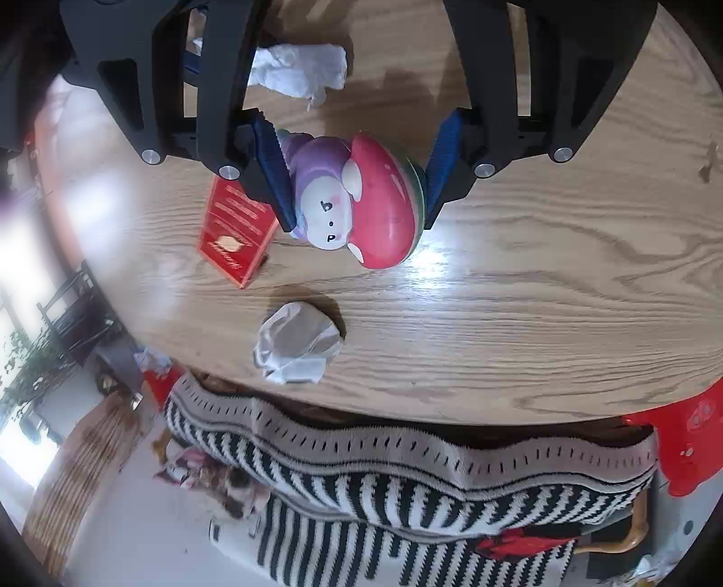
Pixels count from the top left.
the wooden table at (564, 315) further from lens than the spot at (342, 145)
yes

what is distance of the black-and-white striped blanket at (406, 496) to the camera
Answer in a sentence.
The distance between the camera and the black-and-white striped blanket at (406, 496) comes out to 20.0 in.

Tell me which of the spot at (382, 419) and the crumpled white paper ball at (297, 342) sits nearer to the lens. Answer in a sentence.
In the comparison between the spot at (382, 419) and the crumpled white paper ball at (297, 342), the closer to the camera is the crumpled white paper ball at (297, 342).

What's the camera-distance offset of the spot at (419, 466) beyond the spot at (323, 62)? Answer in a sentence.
The depth gap between the spot at (323, 62) and the farther spot at (419, 466) is 16.8 in.

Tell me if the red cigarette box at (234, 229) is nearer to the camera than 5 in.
no

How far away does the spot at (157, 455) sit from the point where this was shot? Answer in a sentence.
The scene depth at the spot at (157, 455) is 28.1 in.

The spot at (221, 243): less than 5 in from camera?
no

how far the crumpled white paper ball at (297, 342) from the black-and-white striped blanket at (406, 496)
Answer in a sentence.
The direct distance between the crumpled white paper ball at (297, 342) and the black-and-white striped blanket at (406, 496) works out to 21.6 in.

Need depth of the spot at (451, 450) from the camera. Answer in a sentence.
The spot at (451, 450) lies at roughly 21.0 in from the camera.

